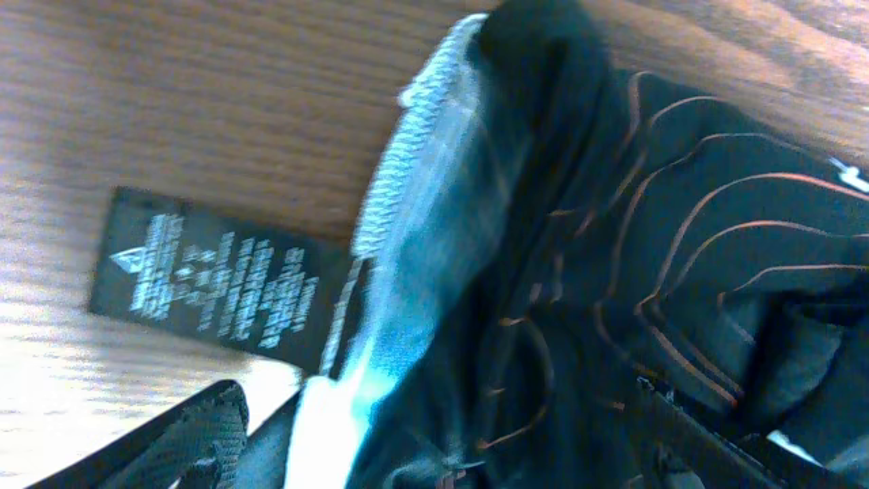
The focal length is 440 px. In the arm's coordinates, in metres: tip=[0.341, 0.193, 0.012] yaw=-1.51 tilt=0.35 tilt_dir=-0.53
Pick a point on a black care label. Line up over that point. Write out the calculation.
Black care label: at (204, 277)
Spot straight below the gripper: (419, 364)
Error right in the picture ~ -0.051 m
Error up in the picture ~ 0.024 m
Picture right, in the arm's axes = (cos(yaw), sin(yaw)) = (cos(-1.51), sin(-1.51)) = (0.061, -0.998)
Picture up, in the arm's axes = (-sin(yaw), cos(yaw)) = (0.998, 0.061)
Move = error right * picture right + error up * picture up = -0.051 * (0.061, -0.998) + 0.024 * (0.998, 0.061) = (0.021, 0.052) m
New position = tip + move = (0.341, 0.193) + (0.021, 0.052) = (0.362, 0.245) m
Length of the move = sqrt(0.021**2 + 0.052**2) = 0.056 m
Lined up already (within 0.02 m)? 0.056 >= 0.02, so no
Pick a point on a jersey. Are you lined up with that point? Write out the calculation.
Jersey: at (653, 245)
Spot straight below the gripper: (419, 364)
Error right in the picture ~ 0.065 m
Error up in the picture ~ 0.029 m
Picture right, in the arm's axes = (cos(yaw), sin(yaw)) = (cos(-1.51), sin(-1.51)) = (0.061, -0.998)
Picture up, in the arm's axes = (-sin(yaw), cos(yaw)) = (0.998, 0.061)
Move = error right * picture right + error up * picture up = 0.065 * (0.061, -0.998) + 0.029 * (0.998, 0.061) = (0.033, -0.063) m
New position = tip + move = (0.341, 0.193) + (0.033, -0.063) = (0.374, 0.130) m
Length of the move = sqrt(0.033**2 + (-0.063)**2) = 0.071 m
Lined up (within 0.02 m)? 0.071 >= 0.02, so no
